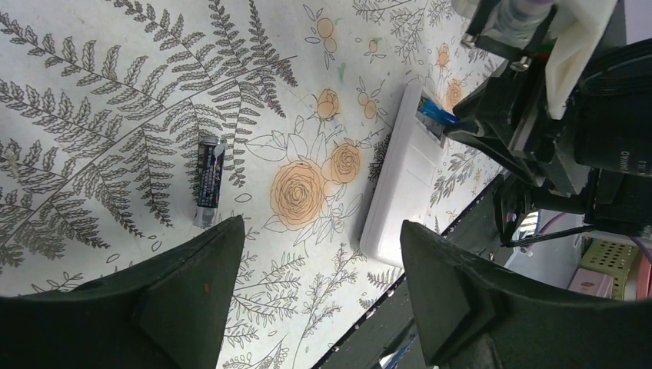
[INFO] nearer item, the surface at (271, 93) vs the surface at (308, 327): the surface at (271, 93)
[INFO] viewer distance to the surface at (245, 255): 0.177 meters
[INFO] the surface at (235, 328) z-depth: 0.177 meters
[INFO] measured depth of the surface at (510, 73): 0.173 meters
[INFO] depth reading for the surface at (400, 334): 0.284 meters
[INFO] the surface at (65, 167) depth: 0.122 meters
